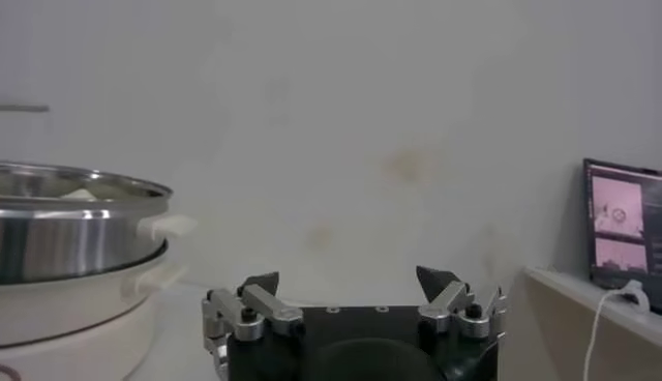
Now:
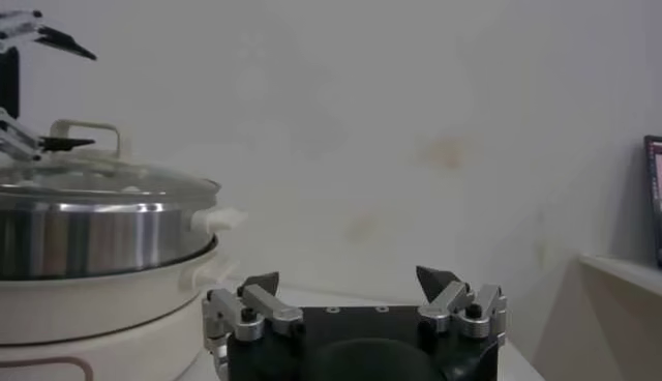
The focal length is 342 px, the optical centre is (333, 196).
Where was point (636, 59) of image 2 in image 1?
[576, 89]
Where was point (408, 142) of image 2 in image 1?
[367, 155]
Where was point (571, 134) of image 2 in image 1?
[519, 154]
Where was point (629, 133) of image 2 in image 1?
[570, 156]
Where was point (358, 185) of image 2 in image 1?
[318, 196]
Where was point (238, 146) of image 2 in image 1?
[201, 152]
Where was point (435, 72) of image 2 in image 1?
[395, 91]
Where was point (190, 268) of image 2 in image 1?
[135, 275]
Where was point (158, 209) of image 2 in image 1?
[105, 216]
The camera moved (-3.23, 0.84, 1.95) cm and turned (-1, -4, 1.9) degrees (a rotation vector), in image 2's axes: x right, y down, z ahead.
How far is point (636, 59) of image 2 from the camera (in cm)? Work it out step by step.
Same point in image 1: (576, 89)
Lens distortion: small
With the camera's turn undone = (576, 89) rotated by (1, 4, -1.9) degrees = (611, 67)
Disparity in x = 611 - 636 = -25 px
Pixels from centre = 611 - 333 = 278 px
Depth = (focal length · move right - pixels from centre · move ahead) / disparity = (342 · (-3.23) - 278 · 1.95) / (-25) = (-1104.66 - 542.1) / (-25) = -1646.76 / (-25) = 65.9 cm
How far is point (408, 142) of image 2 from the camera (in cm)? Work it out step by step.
Same point in image 1: (367, 155)
Lens distortion: small
With the camera's turn undone = (367, 155) rotated by (1, 4, -1.9) degrees = (390, 147)
Disparity in x = 390 - 408 = -18 px
Pixels from centre = 390 - 333 = 57 px
Depth = (focal length · move right - pixels from centre · move ahead) / disparity = (342 · (-3.23) - 57 · 1.95) / (-18) = (-1104.66 - 111.15) / (-18) = -1215.81 / (-18) = 67.5 cm
